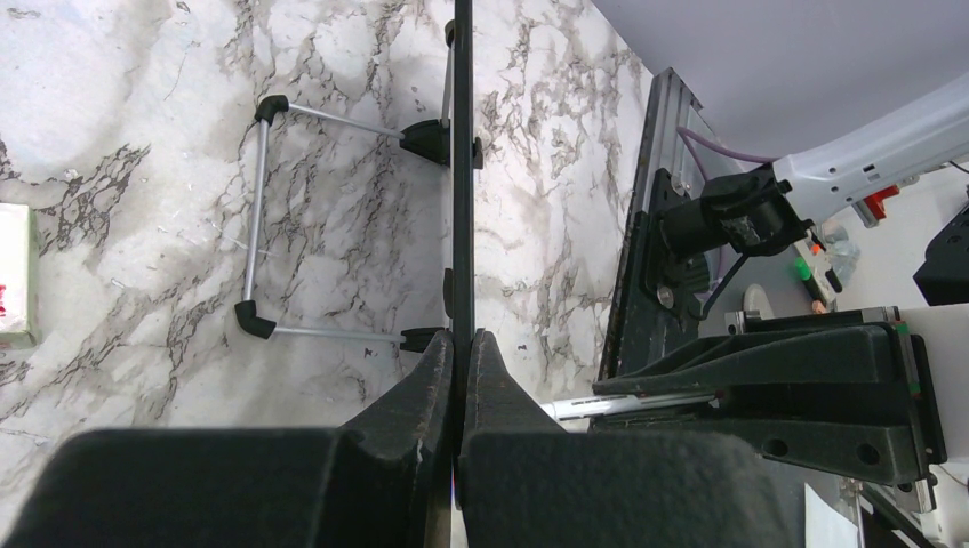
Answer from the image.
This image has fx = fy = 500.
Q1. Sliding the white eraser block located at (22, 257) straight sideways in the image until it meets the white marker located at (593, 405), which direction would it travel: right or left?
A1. Right

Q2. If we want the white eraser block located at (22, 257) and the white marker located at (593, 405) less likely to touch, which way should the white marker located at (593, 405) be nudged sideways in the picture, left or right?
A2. Right

